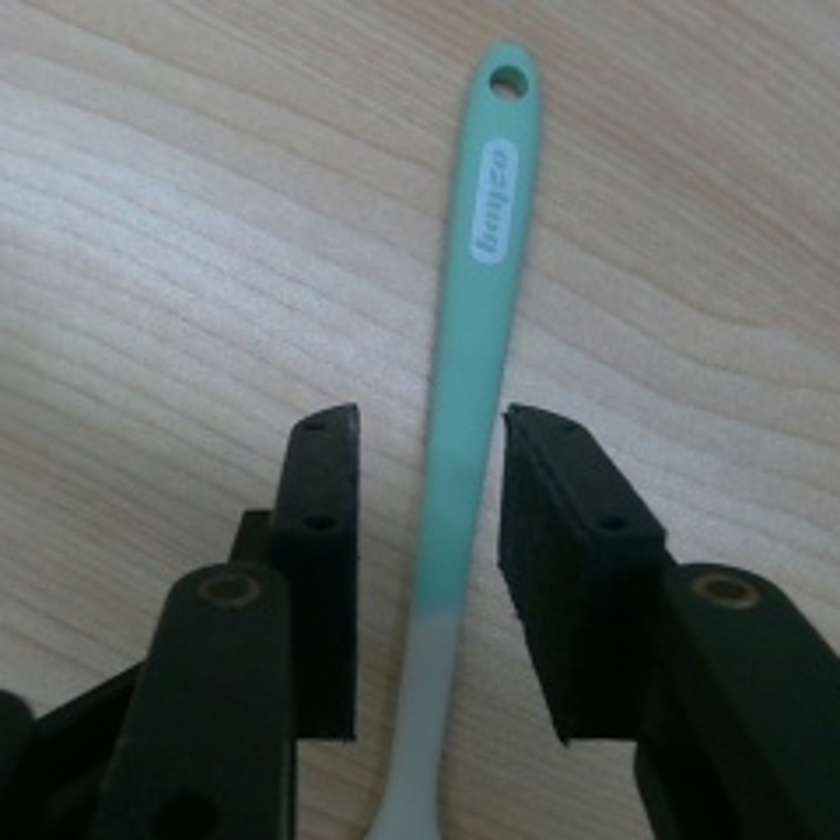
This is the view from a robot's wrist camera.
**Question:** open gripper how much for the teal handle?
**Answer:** 0.014 m

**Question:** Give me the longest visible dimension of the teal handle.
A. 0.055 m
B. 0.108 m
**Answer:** B. 0.108 m

